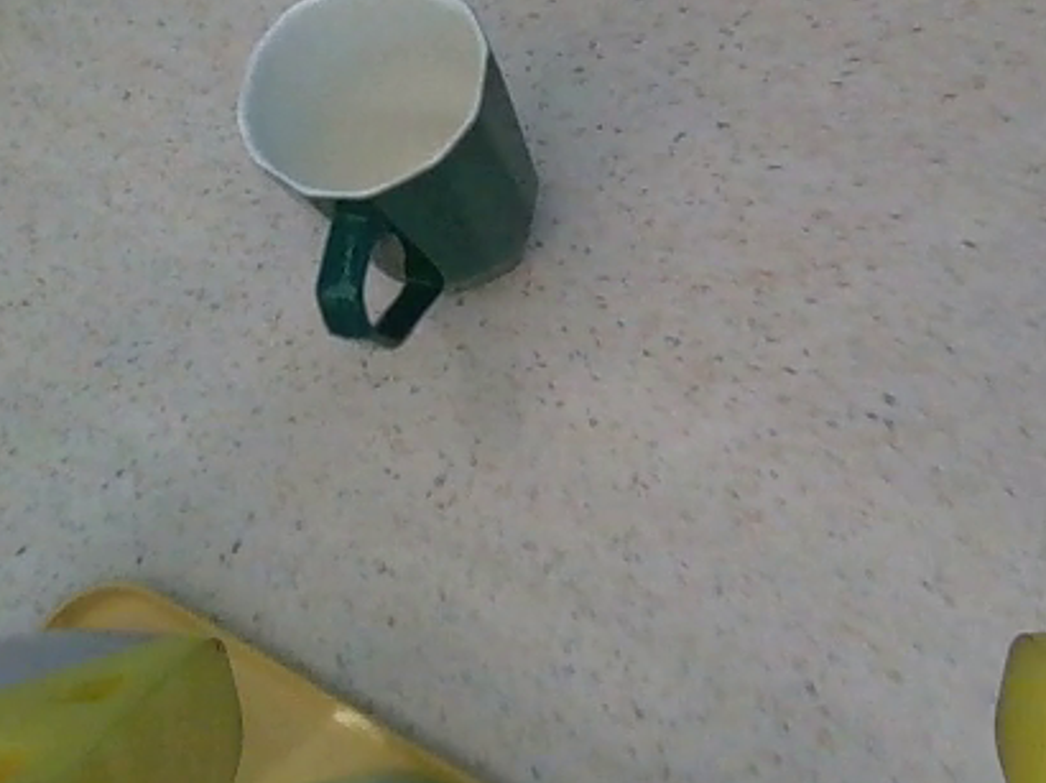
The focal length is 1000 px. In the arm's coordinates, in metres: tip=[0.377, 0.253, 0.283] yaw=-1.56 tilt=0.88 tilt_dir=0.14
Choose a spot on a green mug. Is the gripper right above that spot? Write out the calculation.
Green mug: at (378, 113)
Spot straight below the gripper: (741, 736)
Gap right in the image ≈ -0.107 m
Gap up in the image ≈ 0.196 m
Image right, in the arm's axes = (cos(yaw), sin(yaw)) = (cos(-1.56), sin(-1.56)) = (0.011, -1.000)
Image up, in the arm's axes = (-sin(yaw), cos(yaw)) = (1.000, 0.011)
Move = gap right × image right + gap up × image up = -0.107 × (0.011, -1.000) + 0.196 × (1.000, 0.011) = (0.195, 0.109) m
Target = tip + move = (0.377, 0.253) + (0.195, 0.109) = (0.572, 0.362) m
Length of the move = √(0.195² + 0.109²) = 0.223 m
Lined up (within 0.02 m)? 0.223 ≥ 0.02, so no
